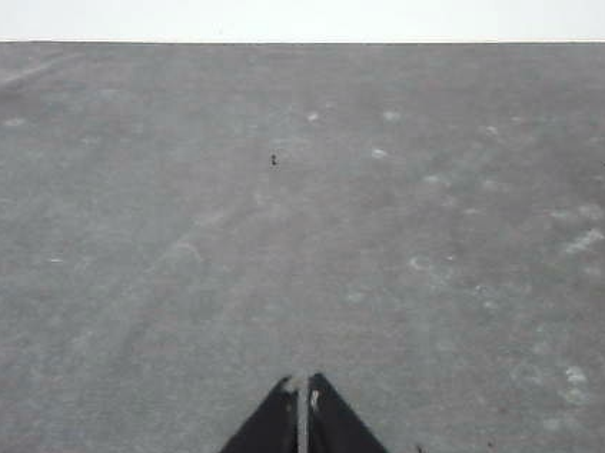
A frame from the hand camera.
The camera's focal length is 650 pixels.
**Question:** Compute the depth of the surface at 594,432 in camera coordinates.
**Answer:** Somewhere near 26.3 cm.

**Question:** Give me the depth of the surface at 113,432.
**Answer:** Around 26.4 cm.

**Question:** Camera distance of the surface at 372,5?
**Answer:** That's 70.1 cm.

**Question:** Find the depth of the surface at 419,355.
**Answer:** The surface at 419,355 sits about 30.1 cm away.

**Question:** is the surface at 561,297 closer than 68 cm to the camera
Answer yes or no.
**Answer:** Yes

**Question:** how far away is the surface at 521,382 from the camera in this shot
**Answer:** Close to 28.6 cm.

